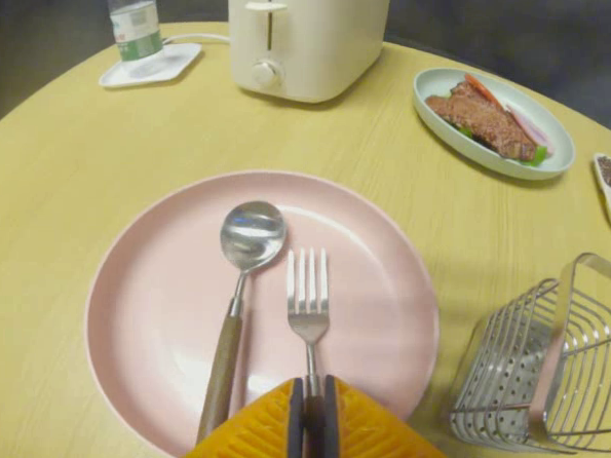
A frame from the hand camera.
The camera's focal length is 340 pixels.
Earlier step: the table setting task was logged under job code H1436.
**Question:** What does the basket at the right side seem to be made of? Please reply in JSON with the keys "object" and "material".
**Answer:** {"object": "basket", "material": "metal wire"}

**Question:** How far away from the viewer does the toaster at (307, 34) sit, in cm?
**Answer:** 25.6

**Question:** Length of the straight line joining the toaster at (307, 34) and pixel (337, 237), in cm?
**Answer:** 21.2

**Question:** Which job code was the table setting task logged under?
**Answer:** The table setting task was logged under job code H1436.

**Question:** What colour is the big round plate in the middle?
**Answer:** Light pink

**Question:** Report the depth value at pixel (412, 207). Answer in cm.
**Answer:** 26.2

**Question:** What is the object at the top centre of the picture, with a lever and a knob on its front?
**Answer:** A cream-coloured toaster

